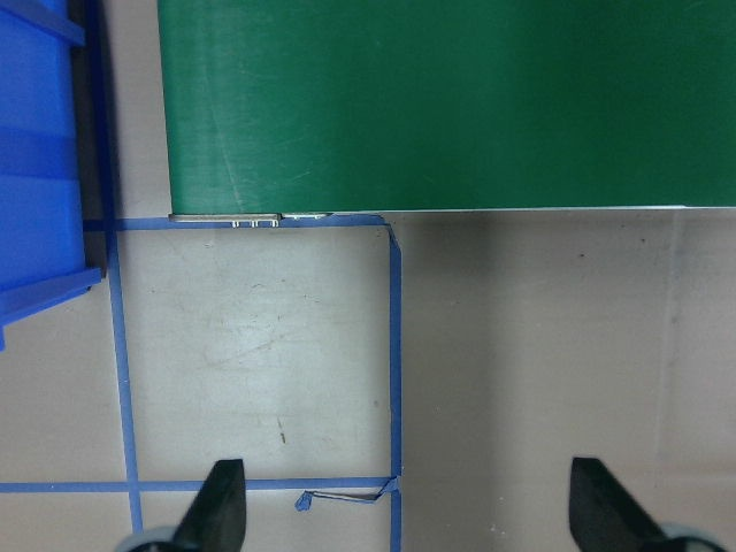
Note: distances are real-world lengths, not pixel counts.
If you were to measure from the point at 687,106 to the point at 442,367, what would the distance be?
0.274 meters

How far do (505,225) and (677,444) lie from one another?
26.1 cm

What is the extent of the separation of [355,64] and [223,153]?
11.0 centimetres

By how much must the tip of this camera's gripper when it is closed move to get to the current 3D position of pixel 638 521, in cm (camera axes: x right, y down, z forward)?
(4.4, -0.6, -4.7)

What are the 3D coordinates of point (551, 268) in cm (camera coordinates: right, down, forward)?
(15.6, -0.8, 46.1)

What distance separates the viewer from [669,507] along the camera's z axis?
49.9 cm

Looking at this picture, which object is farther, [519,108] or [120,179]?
[120,179]

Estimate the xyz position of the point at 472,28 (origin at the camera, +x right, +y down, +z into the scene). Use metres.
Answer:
(0.069, -0.170, 0.362)

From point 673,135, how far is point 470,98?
0.145 m

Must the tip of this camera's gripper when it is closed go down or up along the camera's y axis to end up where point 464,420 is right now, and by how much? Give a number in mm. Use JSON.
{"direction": "down", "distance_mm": 71}

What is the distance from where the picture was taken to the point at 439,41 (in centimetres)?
36.3

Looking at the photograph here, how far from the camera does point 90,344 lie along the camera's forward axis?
0.467 m

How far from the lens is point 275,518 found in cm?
49.6

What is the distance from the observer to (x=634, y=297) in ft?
1.528

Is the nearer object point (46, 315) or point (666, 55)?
point (666, 55)

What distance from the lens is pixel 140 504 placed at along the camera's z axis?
0.493 meters

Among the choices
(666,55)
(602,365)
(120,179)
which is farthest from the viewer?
(602,365)

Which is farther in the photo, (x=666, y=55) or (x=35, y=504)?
(x=35, y=504)

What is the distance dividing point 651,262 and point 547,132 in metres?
0.172

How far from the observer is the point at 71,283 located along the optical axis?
411 millimetres

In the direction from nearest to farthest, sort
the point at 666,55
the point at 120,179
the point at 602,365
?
the point at 666,55, the point at 120,179, the point at 602,365

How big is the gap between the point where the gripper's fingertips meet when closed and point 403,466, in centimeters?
34.9

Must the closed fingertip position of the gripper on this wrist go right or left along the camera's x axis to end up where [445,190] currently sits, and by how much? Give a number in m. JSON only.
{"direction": "right", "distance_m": 0.040}

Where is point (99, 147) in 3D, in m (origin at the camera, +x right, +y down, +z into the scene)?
(-0.224, -0.108, 0.439)

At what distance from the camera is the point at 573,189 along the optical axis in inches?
14.90

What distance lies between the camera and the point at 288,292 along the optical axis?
46.2 centimetres

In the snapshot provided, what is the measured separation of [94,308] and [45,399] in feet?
0.320
